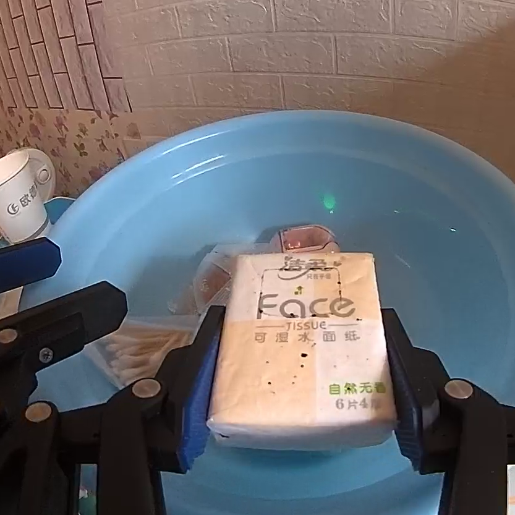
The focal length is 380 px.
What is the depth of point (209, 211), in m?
0.26
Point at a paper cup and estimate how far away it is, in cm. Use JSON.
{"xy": [13, 199], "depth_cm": 27.1}
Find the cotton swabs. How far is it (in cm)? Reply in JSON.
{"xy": [140, 350], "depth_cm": 16.6}
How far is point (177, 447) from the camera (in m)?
0.06
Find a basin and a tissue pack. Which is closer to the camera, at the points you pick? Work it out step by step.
Basin: at (486, 227), depth ≈ 18.4 cm
Tissue pack: at (301, 344), depth ≈ 9.8 cm
Compare the depths: 9.8 < 18.4
Closer: tissue pack
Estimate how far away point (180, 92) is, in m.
0.73
